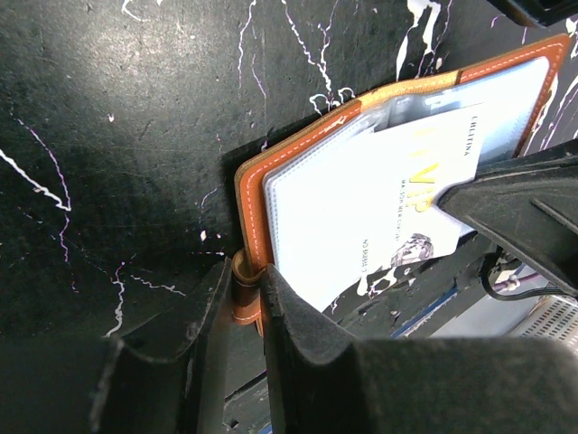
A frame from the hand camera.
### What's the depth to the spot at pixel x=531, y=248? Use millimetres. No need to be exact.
around 194 mm

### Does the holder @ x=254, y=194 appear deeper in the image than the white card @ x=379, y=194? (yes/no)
no

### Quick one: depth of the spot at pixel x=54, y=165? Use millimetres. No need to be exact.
around 89 mm

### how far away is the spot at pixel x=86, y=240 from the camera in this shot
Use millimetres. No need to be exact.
around 104 mm

